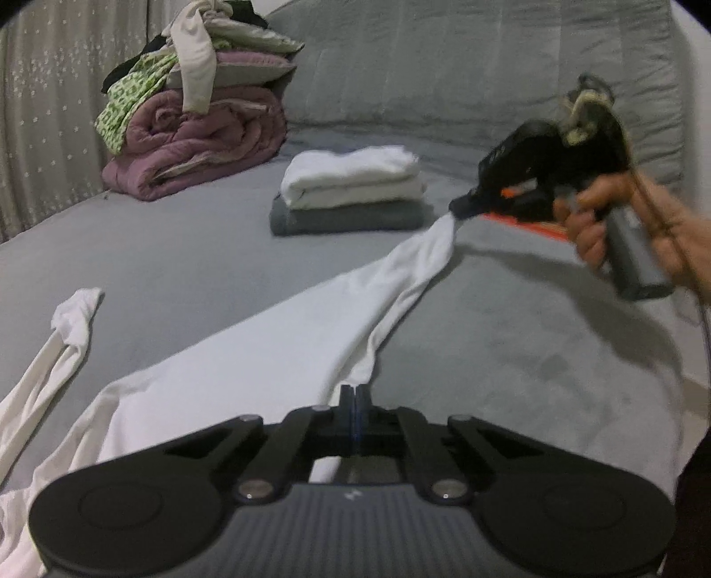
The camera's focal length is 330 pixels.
farther from camera: the spot at (446, 86) or the spot at (474, 282)?
Answer:
Looks like the spot at (446, 86).
Please identify which of the spot at (545, 275) and the spot at (460, 66) is nearest the camera.
Answer:
The spot at (545, 275) is the nearer one.
Depth of the spot at (197, 236) from the viewer? I need it in centimetres.
Answer:
The depth is 43.8 centimeters.
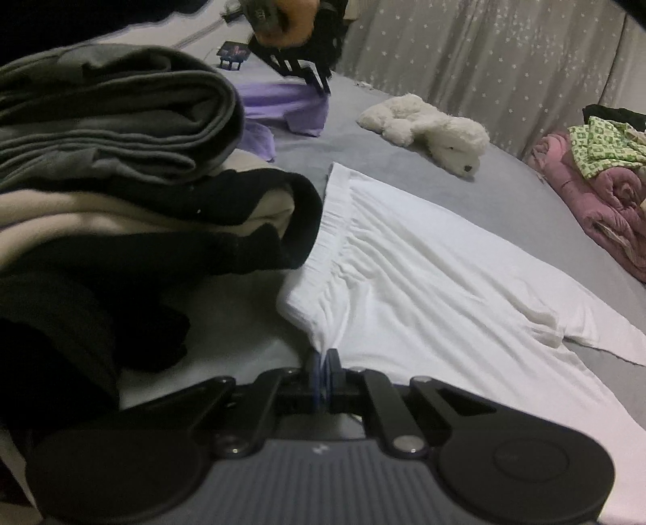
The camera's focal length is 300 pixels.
farther from camera: the spot at (479, 249) or the spot at (266, 253)?
Answer:
Looks like the spot at (479, 249).
Please identify which of the spot at (118, 156) and the spot at (238, 104) is nearest the camera.
Answer:
The spot at (118, 156) is the nearer one.
Depth of the spot at (144, 217) from the viewer? I need it in centimetres.
Answer:
The depth is 10.5 centimeters.
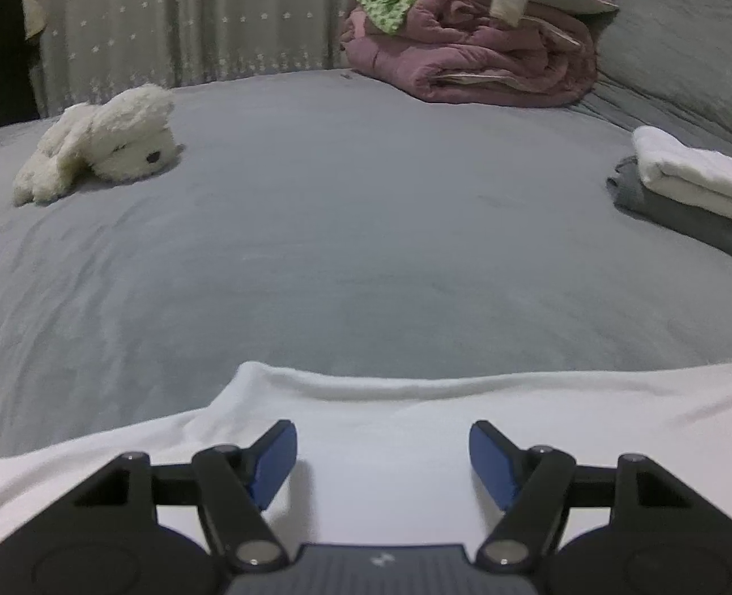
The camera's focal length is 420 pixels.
farther from camera: the spot at (102, 118) or the spot at (207, 41)?
Answer:
Looks like the spot at (207, 41).
Please identify which of the spot at (428, 336) and the spot at (93, 493) is nearest the camera.
Answer:
The spot at (93, 493) is the nearer one.
Depth of the spot at (258, 14) from the viewer? I need it in centimetres.
Answer:
The depth is 177.9 centimeters.
